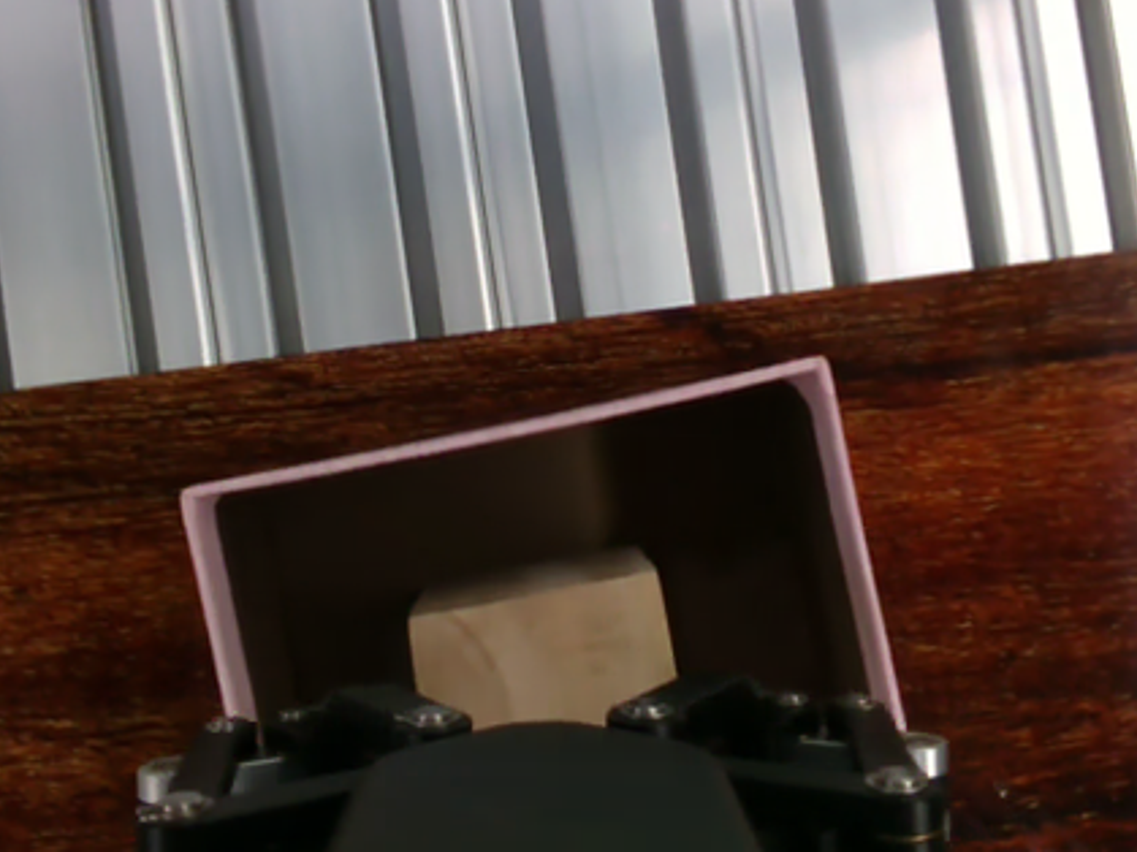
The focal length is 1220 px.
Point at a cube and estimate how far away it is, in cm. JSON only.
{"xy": [538, 630], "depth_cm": 28.2}
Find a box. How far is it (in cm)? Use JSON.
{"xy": [845, 514], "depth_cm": 27.7}
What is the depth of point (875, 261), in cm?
35.3
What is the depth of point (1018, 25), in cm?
35.6
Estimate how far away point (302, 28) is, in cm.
35.1
